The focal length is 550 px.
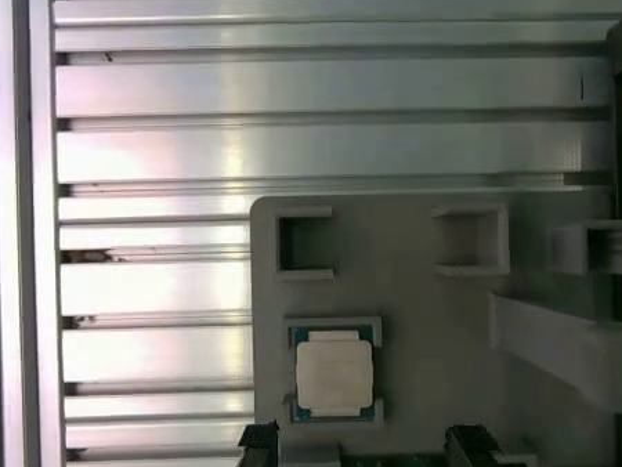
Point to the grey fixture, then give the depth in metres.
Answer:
(443, 311), 0.321 metres

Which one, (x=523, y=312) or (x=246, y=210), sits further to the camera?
(x=246, y=210)

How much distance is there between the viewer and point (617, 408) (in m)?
0.184

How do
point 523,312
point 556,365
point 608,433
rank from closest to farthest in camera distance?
point 556,365 < point 523,312 < point 608,433

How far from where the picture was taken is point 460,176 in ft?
1.078

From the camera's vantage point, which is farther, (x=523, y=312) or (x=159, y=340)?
(x=159, y=340)

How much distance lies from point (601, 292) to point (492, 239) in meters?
0.086

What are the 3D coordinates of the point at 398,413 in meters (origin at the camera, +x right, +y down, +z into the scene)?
(0.052, 0.107, 0.321)

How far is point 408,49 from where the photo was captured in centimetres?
32.9

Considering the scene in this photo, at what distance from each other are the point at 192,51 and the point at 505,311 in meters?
0.238

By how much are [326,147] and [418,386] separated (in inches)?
5.99

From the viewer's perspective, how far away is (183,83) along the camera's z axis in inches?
12.98

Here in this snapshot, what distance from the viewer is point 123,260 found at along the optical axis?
1.087 ft

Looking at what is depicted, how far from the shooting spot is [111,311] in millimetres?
330

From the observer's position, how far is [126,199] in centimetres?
33.0

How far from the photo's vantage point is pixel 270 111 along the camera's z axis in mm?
329

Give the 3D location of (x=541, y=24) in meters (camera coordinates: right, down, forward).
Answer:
(0.141, -0.128, 0.328)

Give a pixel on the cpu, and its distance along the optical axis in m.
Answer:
(335,373), 0.307 m

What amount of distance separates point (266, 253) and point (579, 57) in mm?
226
